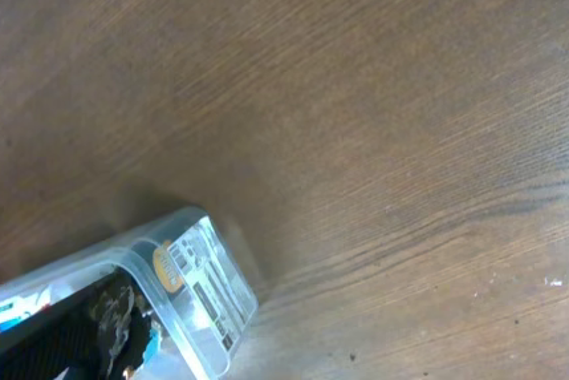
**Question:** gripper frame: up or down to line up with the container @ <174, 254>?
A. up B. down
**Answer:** B. down

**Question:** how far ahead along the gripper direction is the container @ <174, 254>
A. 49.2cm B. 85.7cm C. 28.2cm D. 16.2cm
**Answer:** D. 16.2cm

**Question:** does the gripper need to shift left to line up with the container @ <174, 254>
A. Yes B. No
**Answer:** A. Yes

